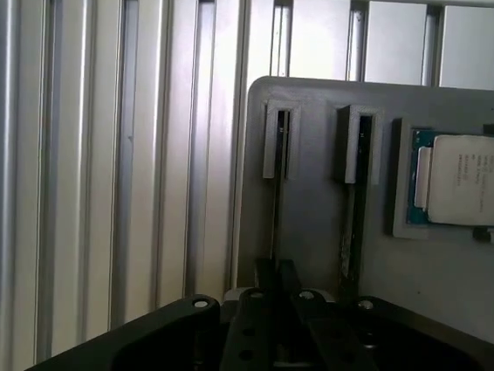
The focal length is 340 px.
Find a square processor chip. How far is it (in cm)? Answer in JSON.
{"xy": [465, 178], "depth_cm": 15.7}
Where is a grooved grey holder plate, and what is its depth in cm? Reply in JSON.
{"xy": [465, 283], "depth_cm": 17.2}
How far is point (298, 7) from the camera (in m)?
0.178
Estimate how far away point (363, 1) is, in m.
0.179
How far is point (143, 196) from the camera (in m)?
0.182
